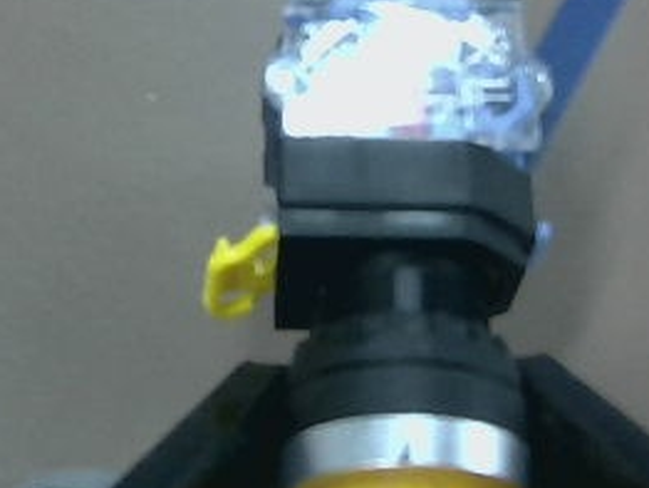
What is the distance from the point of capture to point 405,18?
0.151 m

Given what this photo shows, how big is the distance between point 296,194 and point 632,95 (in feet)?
0.296

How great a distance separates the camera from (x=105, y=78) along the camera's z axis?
0.193 m

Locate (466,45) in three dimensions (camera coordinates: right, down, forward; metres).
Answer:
(0.019, -0.026, 0.150)

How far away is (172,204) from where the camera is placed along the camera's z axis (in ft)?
0.613

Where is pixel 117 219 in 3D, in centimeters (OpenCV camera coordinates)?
(-3.3, -0.4, 18.5)

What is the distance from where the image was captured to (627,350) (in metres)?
0.187

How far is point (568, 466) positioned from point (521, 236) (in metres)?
0.029

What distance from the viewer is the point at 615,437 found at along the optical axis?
0.128 metres

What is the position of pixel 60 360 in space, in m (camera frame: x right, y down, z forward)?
(-0.040, 0.017, 0.177)

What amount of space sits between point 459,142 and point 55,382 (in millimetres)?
74

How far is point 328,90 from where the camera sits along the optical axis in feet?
0.473

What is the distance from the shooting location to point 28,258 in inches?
7.15

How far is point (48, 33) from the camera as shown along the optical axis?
0.195 m

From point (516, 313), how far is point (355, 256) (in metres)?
0.057

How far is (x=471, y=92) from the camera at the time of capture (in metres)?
0.146

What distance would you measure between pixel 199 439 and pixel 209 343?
1.96 inches

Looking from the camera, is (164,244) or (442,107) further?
(164,244)
